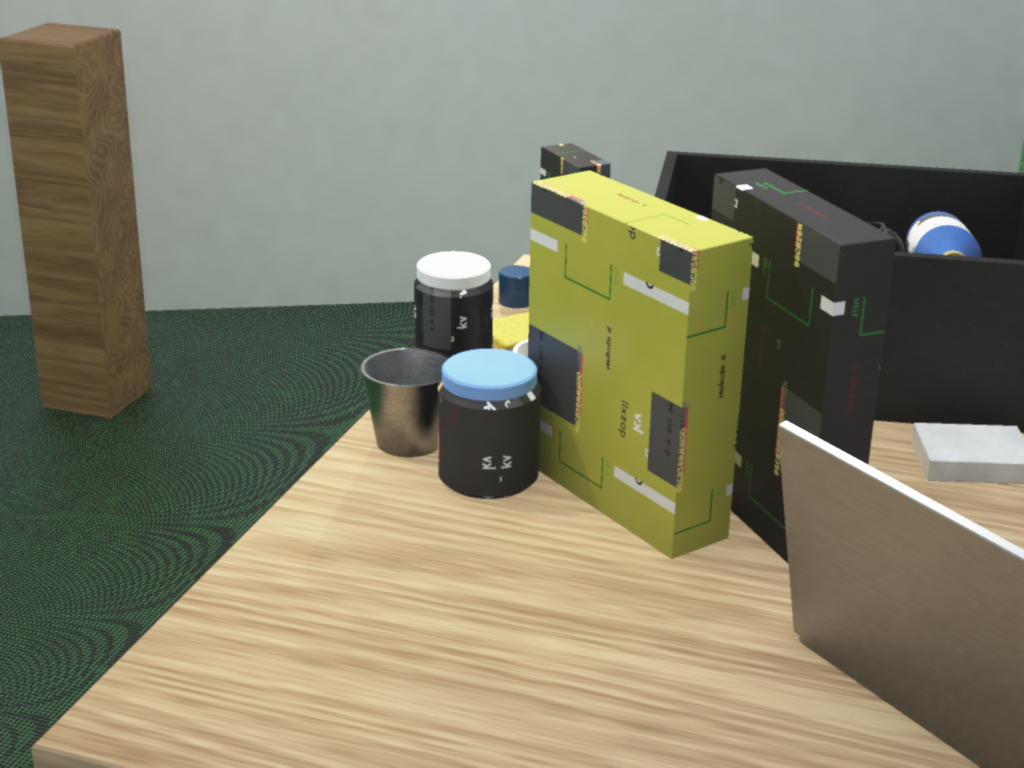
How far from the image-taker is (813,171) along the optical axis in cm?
172.3

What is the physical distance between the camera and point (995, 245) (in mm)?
1723

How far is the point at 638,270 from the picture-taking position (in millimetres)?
1225

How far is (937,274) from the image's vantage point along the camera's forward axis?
1.45 meters

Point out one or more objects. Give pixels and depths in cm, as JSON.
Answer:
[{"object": "cup", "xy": [404, 405], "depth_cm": 140.2}]

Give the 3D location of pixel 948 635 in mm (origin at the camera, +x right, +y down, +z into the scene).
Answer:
(281, 162, 1008)

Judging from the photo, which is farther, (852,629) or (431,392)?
(431,392)

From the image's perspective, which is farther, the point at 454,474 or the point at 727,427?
the point at 454,474

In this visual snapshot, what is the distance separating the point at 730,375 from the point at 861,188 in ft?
1.86

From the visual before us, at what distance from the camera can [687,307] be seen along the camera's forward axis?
3.890ft

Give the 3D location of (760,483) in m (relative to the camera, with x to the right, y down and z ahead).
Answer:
(0.206, 0.082, 1.296)

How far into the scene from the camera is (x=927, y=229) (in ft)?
5.18

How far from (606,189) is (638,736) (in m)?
0.47

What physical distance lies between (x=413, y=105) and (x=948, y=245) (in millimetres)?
2629

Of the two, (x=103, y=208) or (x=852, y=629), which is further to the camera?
(x=103, y=208)

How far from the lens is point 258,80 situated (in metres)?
3.93

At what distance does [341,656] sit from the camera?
1145mm

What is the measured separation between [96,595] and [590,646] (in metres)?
1.91
